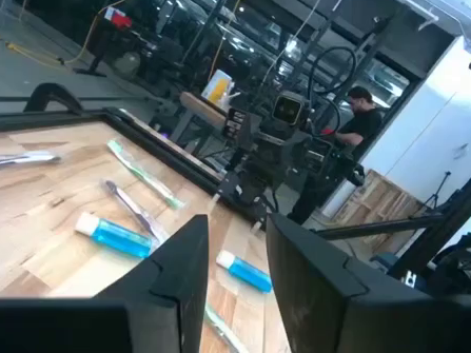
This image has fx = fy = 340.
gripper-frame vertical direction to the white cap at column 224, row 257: down
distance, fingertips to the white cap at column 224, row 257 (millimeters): 420
